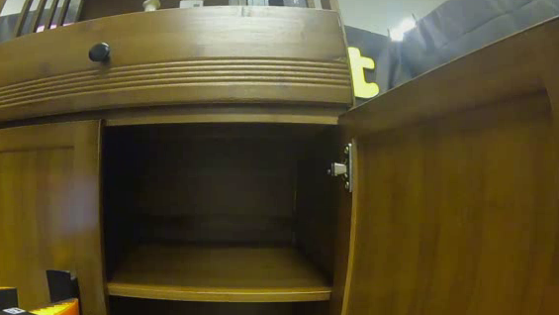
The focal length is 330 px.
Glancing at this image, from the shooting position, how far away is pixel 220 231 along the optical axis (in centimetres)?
56.1

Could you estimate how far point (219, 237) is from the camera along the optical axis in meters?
0.559

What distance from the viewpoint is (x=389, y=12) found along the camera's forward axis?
1.270m

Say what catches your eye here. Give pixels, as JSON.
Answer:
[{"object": "dark knob", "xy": [99, 52]}]

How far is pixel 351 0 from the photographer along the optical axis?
49.03 inches
